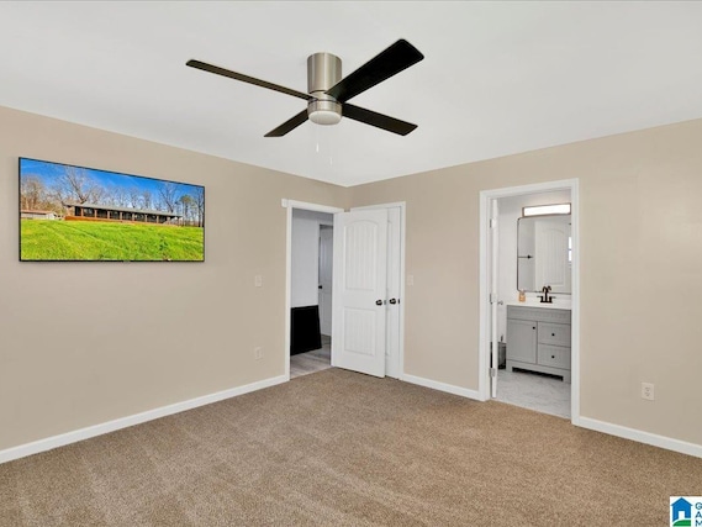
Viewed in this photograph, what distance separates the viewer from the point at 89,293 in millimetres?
2960

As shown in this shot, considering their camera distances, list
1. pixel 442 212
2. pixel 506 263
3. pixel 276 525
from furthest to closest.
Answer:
1. pixel 506 263
2. pixel 442 212
3. pixel 276 525

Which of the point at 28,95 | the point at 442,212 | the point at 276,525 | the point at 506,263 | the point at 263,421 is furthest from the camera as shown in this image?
the point at 506,263

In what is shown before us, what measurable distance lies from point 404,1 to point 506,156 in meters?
2.48

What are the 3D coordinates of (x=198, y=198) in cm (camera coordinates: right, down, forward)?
(-144, -62, 358)

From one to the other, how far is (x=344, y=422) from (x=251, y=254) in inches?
76.1

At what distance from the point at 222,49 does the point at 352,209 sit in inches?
129

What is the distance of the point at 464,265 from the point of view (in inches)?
156

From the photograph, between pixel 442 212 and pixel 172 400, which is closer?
pixel 172 400

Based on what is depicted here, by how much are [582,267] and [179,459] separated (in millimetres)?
3469

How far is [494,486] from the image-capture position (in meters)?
2.30

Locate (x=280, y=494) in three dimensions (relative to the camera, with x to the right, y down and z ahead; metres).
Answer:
(-0.41, 1.36, 2.23)

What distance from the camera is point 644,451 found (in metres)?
2.75

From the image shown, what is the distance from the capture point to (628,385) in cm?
298

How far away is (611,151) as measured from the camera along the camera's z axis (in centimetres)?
307

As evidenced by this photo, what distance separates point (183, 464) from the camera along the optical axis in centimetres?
255

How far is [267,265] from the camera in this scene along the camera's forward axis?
4168 millimetres

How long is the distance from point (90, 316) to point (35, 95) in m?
1.58

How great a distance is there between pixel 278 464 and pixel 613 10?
3.05 meters

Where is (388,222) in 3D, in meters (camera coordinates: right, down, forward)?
(0.45, -0.50, 4.64)

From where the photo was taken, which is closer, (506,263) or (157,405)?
(157,405)

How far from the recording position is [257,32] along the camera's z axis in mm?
1759

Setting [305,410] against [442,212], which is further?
[442,212]
